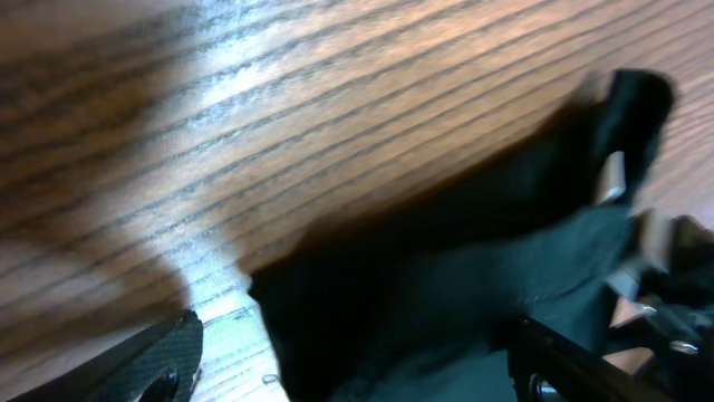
Where along the depth axis is the black cloth at [391, 306], counting from the camera?
a: 2 in b: 11 in c: 23 in d: 5 in
d
Would you say the black cloth at [391, 306] is left or right of the gripper?
a: left b: right
b
